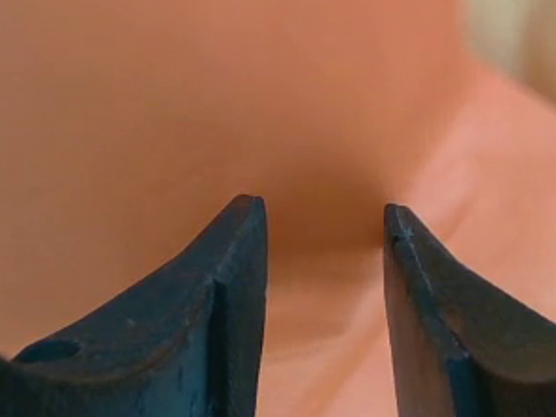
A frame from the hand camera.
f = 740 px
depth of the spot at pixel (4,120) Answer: 154 millimetres
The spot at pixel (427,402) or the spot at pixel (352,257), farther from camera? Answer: the spot at pixel (352,257)
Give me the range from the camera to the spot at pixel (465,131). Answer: 186 millimetres
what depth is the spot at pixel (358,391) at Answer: 211 millimetres
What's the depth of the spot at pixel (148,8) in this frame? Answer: 156 millimetres
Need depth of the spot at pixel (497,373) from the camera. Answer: 64 millimetres
